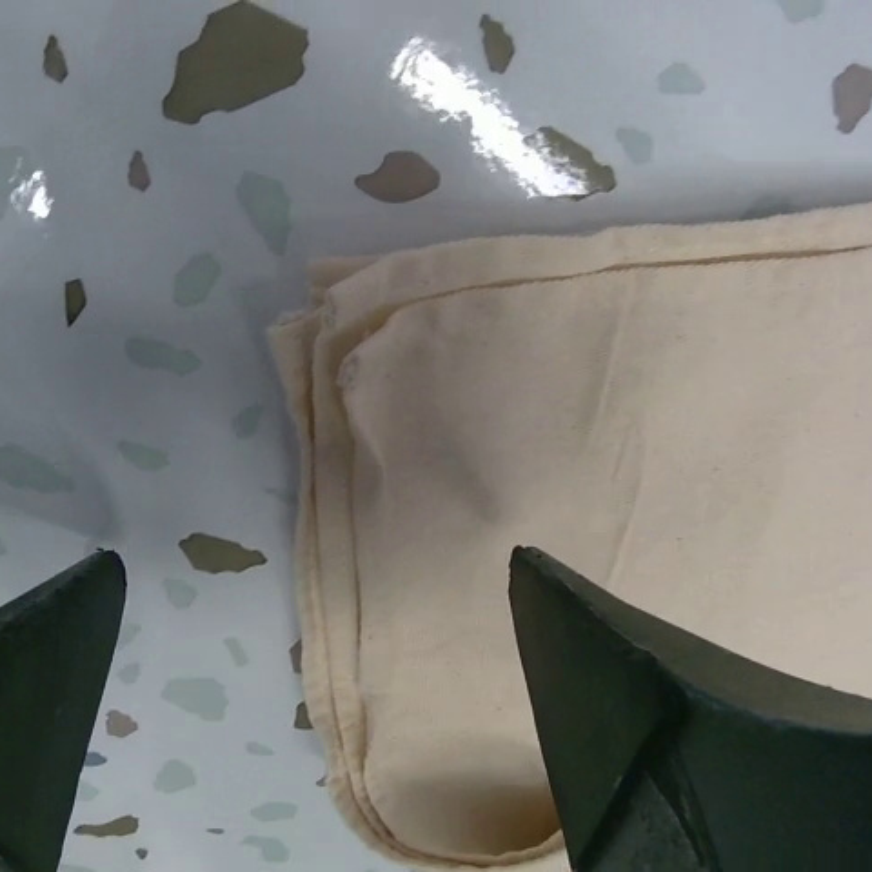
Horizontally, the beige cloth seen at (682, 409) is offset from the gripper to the right.
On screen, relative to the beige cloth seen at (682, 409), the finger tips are lower.
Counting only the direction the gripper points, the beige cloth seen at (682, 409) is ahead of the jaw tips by 2.6 cm.
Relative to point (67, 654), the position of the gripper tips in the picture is higher.
